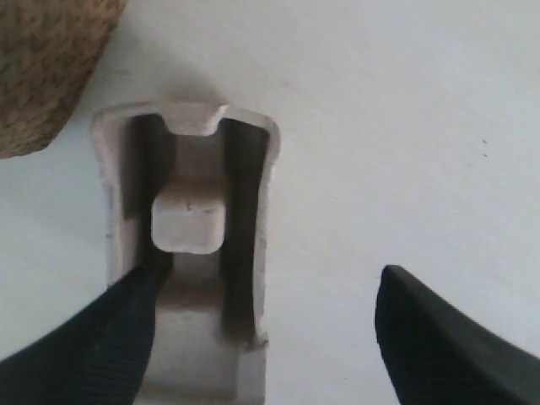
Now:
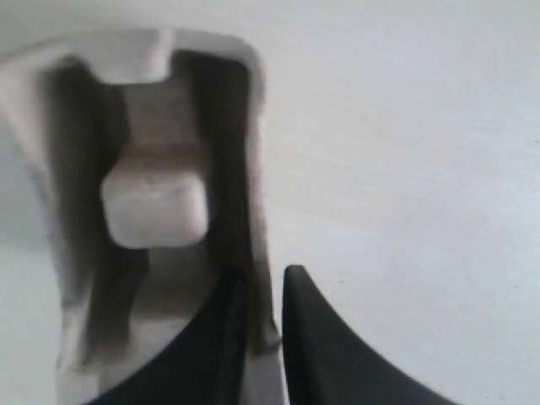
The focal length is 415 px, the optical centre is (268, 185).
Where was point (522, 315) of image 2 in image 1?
out of view
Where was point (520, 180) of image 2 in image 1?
out of view
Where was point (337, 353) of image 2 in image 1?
on the gripper
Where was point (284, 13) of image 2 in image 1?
[530, 118]
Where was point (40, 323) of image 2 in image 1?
hidden
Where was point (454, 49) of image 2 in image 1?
out of view
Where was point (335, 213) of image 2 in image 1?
[504, 277]
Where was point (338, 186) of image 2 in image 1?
[516, 257]
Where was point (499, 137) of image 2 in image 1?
out of view
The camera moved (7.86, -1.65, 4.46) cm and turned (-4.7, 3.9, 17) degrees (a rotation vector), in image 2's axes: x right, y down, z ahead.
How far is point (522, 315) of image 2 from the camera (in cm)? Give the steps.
Same point in image 1: out of view, so can't triangulate
Depth ≈ 20.1 cm
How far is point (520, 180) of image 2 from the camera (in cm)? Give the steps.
Same point in image 1: out of view, so can't triangulate
Depth ≈ 17.3 cm
